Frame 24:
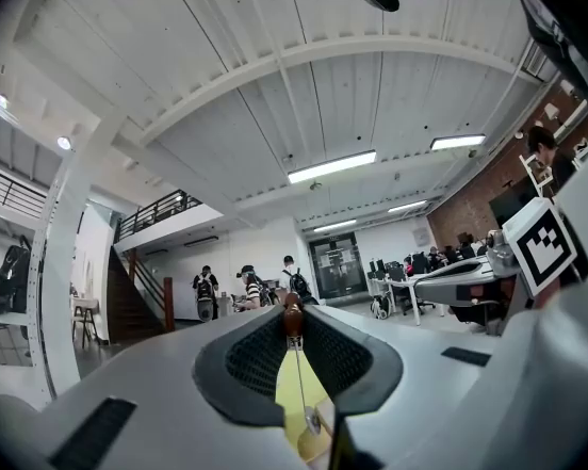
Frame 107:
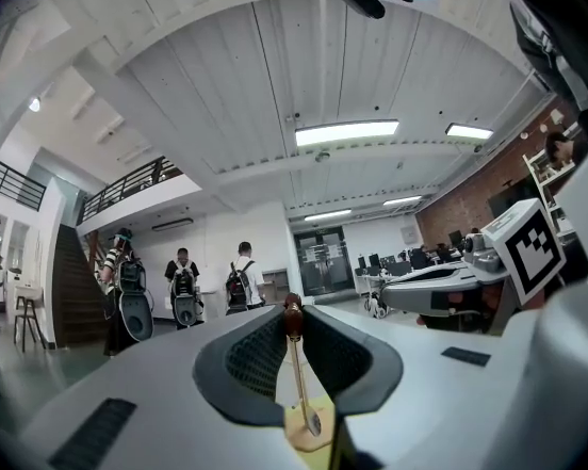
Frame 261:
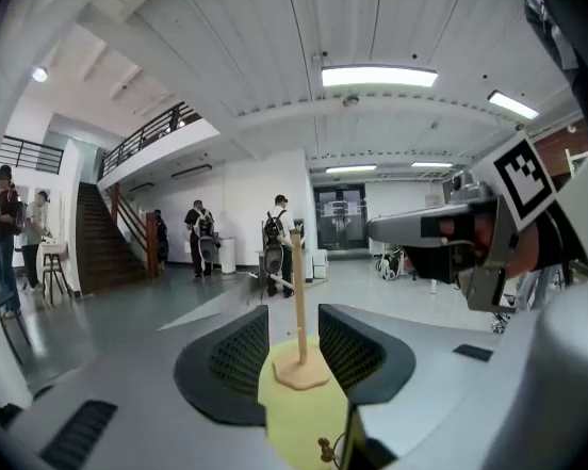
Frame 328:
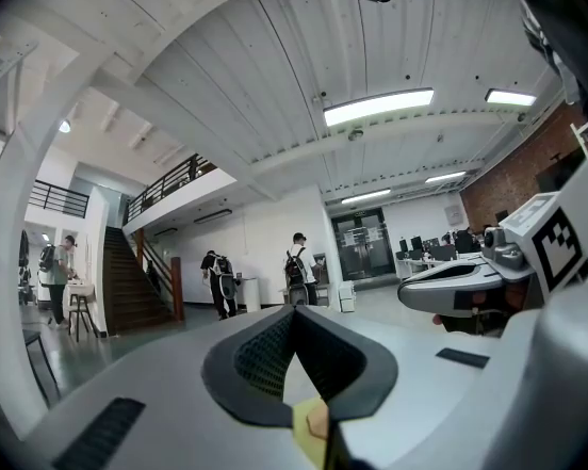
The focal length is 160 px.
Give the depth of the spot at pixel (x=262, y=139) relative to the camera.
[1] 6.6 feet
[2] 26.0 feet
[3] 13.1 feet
[1]
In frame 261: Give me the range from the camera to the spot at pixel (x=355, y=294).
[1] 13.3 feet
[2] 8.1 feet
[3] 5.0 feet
[2]
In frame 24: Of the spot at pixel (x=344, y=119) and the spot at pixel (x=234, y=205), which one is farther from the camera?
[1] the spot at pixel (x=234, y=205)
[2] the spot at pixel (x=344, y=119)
[1]
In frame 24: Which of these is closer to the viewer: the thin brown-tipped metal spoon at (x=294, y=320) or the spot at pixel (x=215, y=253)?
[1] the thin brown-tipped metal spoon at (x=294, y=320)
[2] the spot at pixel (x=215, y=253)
[1]
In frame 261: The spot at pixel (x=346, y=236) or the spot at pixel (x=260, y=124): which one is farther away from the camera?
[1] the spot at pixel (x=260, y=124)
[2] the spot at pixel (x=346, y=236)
[2]
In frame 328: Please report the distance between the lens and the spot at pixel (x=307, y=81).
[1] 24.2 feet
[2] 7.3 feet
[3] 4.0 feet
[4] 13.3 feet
[3]
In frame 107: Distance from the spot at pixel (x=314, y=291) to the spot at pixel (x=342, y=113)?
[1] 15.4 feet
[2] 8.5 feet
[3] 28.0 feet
[1]
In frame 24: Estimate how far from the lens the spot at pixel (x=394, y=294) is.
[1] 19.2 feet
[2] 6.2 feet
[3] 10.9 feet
[3]
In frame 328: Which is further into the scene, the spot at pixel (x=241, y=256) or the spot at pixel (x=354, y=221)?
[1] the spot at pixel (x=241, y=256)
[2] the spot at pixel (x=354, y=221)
[2]
